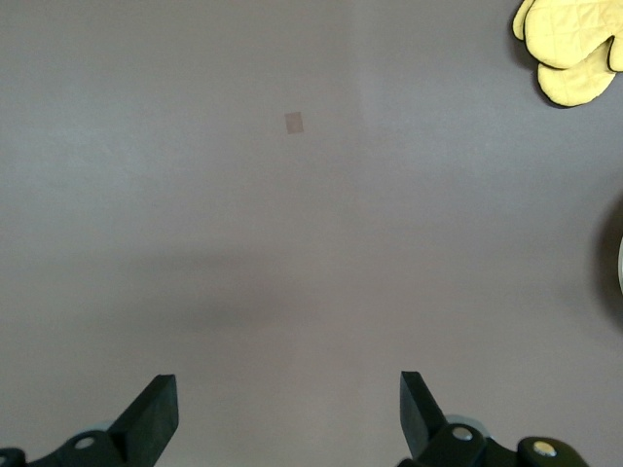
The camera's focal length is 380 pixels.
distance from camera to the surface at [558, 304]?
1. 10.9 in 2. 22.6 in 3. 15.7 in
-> 2
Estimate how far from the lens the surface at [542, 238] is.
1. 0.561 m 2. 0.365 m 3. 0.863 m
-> 1
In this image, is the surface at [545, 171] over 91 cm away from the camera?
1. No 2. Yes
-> 1
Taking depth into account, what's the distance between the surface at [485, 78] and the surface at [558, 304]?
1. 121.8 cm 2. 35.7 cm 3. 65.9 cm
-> 2
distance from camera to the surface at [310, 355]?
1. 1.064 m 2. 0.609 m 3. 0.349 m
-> 2
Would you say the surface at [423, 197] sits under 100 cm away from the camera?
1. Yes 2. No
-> 1
